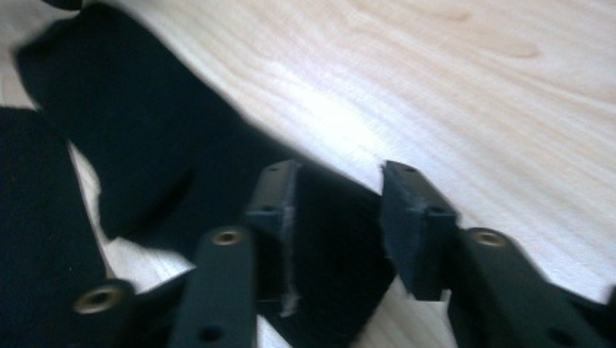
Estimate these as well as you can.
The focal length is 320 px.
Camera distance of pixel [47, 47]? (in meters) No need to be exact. Approximately 0.22 m.
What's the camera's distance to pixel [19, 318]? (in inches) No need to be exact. Somewhere near 6 in.
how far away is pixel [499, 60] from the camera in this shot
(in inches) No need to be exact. It's roughly 7 in from the lens.
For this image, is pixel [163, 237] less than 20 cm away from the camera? Yes.
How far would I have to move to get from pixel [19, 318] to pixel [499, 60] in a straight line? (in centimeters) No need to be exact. It's about 27 cm.
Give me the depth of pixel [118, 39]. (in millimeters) Its depth is about 212 mm.
